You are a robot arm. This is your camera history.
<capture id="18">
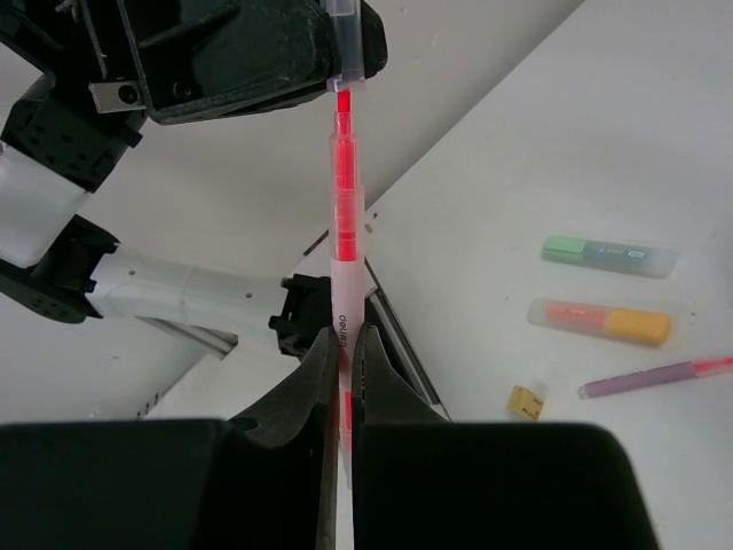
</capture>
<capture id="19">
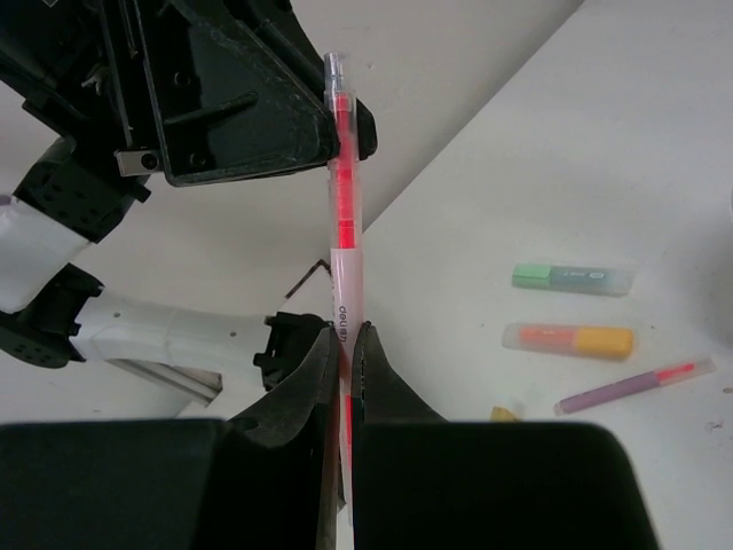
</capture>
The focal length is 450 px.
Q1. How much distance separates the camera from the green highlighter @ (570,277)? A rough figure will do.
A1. about 43 cm

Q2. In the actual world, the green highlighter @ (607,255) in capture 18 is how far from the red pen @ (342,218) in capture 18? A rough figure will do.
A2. about 36 cm

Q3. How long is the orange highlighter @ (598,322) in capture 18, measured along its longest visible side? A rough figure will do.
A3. about 12 cm

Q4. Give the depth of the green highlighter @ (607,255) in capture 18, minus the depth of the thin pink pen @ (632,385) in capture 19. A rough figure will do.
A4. 6 cm

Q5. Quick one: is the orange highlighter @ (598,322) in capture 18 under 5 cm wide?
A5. yes

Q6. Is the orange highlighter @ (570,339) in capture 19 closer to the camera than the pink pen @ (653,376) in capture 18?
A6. no

